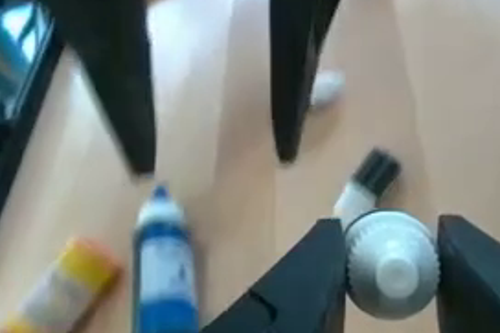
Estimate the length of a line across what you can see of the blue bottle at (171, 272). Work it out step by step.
Real size ~ 3.1 cm
Endpoints: (135, 272), (193, 272)
Size in pixels = 193 - 135 = 58 px
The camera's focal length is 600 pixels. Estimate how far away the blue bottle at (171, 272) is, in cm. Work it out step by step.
Distance = focal length * real size / size in pixels = 600 * 3.1 / 58 = 32.1 cm
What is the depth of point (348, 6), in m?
0.429
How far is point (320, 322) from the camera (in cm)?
7.0
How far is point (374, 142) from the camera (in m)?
0.338
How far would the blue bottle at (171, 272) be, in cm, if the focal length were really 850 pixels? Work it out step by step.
Distance = focal length * real size / size in pixels = 850 * 3.1 / 58 = 45.4 cm
